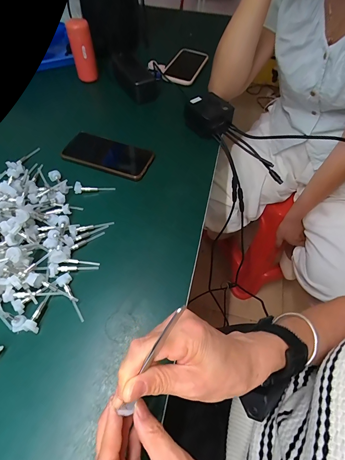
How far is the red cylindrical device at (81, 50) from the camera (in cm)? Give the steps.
Edges: (75, 18), (90, 82)
Physical size: about 15.0 cm
Size in the image = sqrt((90 - 75)^2 + (82 - 18)^2) = 66 px
Focal length: about 260 px
Distance = focal length * physical size / size in the image = 260 * 15.0 / 66 = 59.1 cm
